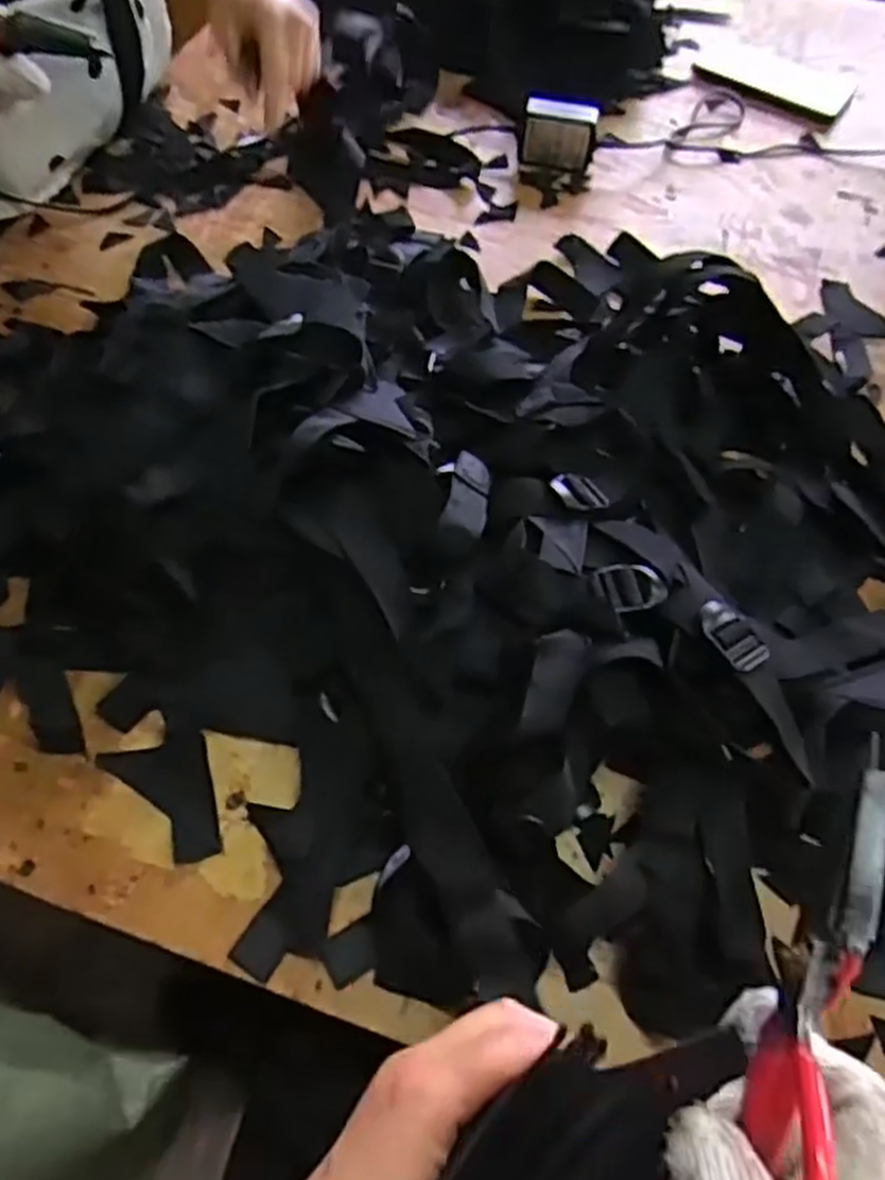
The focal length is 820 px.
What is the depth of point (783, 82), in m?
0.871
